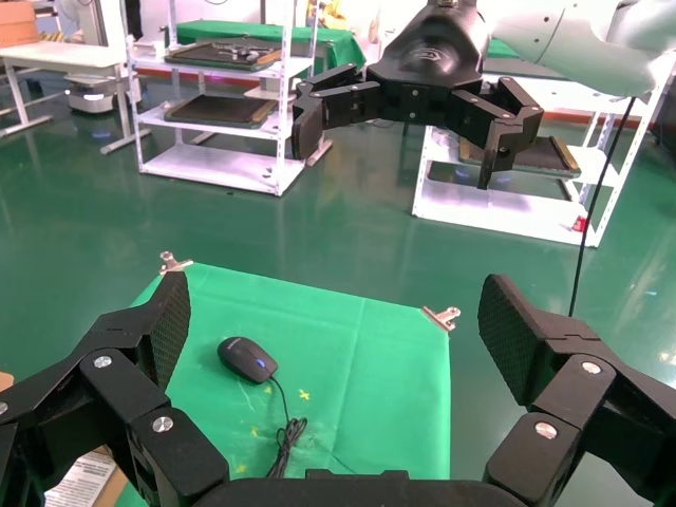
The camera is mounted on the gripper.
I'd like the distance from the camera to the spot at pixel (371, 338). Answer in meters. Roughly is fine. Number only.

0.78

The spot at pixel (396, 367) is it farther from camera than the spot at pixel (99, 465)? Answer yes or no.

Yes.

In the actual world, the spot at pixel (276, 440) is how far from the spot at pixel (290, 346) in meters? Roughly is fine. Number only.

0.17

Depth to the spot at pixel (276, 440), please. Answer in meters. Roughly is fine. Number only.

0.61

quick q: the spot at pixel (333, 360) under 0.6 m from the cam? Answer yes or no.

No.

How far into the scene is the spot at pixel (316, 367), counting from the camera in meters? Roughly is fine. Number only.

0.72

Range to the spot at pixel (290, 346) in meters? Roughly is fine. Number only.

0.75

